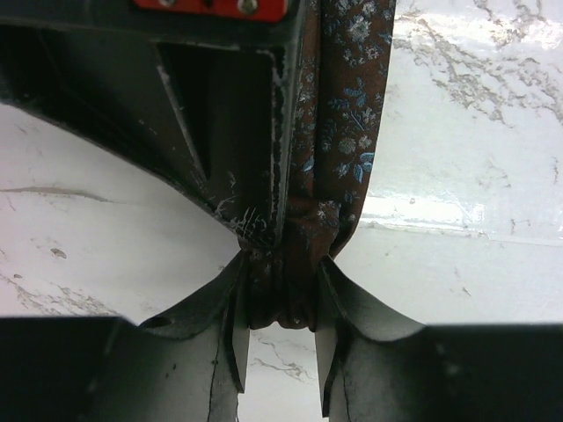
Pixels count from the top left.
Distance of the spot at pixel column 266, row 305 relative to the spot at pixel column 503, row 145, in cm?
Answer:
approx 11.1 centimeters
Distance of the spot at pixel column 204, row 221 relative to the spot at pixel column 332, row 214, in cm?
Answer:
approx 5.8 centimeters
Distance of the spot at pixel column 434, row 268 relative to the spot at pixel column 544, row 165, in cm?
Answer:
approx 5.9 centimeters
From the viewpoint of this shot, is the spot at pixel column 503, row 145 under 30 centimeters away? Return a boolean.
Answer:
True
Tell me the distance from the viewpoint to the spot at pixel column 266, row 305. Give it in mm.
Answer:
Depth: 130 millimeters.
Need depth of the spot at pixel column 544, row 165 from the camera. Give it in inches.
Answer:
5.3 inches.
